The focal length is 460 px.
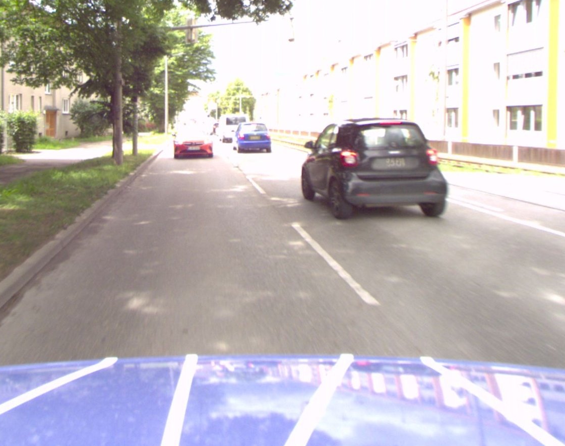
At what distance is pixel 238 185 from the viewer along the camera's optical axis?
11841mm

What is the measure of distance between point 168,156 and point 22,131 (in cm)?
733

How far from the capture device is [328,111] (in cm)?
5623

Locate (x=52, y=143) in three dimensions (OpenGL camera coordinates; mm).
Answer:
(-13940, 4559, -25447)

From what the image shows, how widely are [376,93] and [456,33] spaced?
12.8m

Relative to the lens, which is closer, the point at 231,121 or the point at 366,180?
the point at 366,180

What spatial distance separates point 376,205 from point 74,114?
103ft

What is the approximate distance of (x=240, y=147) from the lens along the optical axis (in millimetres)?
21120

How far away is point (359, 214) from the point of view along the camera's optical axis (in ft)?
21.6

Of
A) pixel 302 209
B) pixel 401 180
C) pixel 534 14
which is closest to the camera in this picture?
pixel 401 180

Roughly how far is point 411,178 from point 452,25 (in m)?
27.2

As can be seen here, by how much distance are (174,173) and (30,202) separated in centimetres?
695

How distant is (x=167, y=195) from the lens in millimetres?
10325

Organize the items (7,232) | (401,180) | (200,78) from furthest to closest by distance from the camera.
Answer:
(200,78)
(401,180)
(7,232)

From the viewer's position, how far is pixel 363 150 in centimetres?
683

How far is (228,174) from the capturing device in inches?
550

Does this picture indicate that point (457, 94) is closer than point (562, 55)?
No

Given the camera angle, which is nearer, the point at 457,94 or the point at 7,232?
the point at 7,232

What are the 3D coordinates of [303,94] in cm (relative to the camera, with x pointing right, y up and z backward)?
(288, 1934, -6891)

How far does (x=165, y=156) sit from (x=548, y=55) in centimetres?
1817

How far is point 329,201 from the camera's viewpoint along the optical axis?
25.4 ft

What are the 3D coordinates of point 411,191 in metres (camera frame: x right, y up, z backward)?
(1.69, 0.49, -6.81)

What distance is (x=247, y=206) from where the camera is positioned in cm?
903
